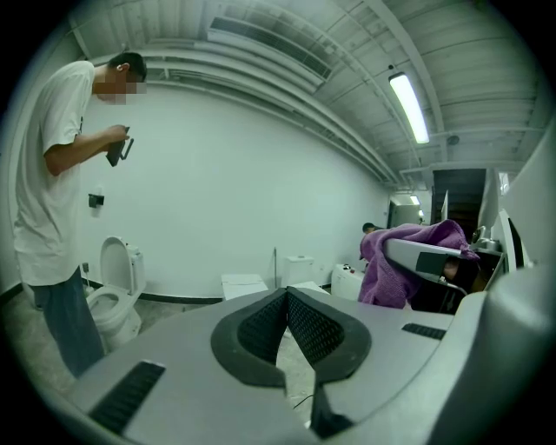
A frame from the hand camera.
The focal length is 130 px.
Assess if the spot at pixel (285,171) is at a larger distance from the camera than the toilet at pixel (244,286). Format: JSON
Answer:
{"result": true}
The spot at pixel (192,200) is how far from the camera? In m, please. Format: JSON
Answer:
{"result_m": 1.256}
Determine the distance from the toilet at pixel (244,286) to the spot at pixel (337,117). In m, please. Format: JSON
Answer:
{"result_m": 2.343}
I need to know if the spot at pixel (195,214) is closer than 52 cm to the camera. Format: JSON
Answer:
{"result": false}
